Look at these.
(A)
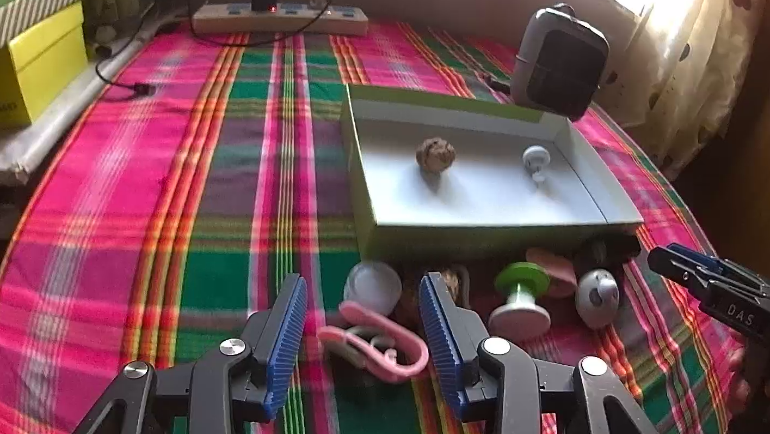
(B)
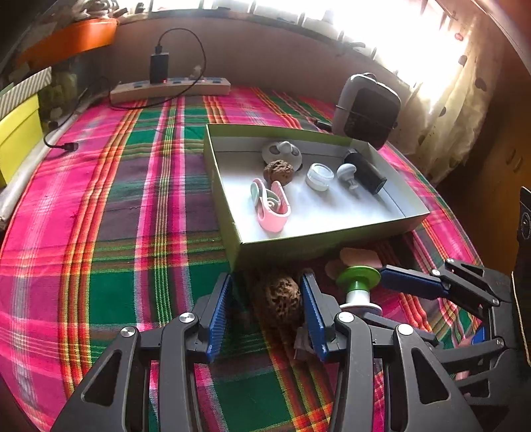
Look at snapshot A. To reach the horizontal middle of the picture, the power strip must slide right.
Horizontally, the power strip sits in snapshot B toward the left.
